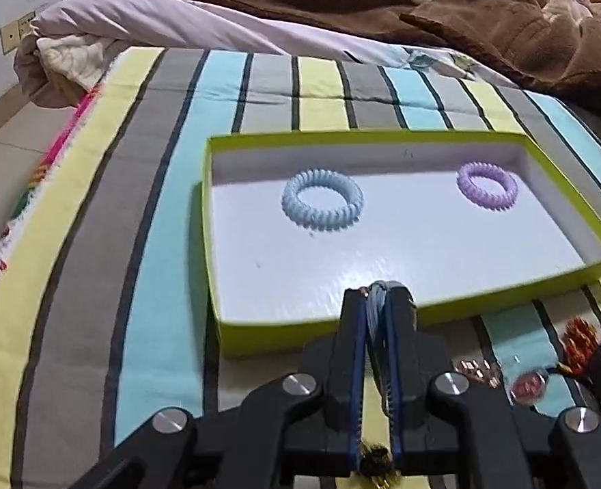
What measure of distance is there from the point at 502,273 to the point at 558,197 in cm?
10.4

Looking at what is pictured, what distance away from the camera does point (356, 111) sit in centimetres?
38.4

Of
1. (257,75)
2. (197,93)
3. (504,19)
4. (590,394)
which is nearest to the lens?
(590,394)

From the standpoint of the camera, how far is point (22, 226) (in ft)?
0.81

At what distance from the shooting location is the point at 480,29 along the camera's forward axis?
65.9 centimetres

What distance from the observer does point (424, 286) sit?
25.2 centimetres

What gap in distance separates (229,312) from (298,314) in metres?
0.04

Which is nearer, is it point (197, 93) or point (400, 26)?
point (197, 93)

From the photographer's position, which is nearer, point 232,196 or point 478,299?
point 478,299

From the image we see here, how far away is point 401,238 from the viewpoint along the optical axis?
0.28m

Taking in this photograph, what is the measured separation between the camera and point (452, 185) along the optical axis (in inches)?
12.66

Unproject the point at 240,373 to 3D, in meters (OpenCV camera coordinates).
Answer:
(-0.032, 0.066, 0.206)

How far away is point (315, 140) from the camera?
0.30 meters

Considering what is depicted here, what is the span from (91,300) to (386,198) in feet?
0.70

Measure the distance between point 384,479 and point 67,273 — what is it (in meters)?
0.21

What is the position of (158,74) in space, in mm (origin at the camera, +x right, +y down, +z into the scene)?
(-153, -169, 394)

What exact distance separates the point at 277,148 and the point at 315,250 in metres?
0.09

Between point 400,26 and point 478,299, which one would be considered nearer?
point 478,299

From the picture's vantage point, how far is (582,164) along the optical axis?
375 mm

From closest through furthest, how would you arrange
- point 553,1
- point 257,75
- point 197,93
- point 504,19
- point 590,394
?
1. point 590,394
2. point 197,93
3. point 257,75
4. point 504,19
5. point 553,1

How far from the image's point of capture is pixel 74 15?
0.55 m

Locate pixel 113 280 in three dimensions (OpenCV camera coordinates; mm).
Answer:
(-112, 24, 233)
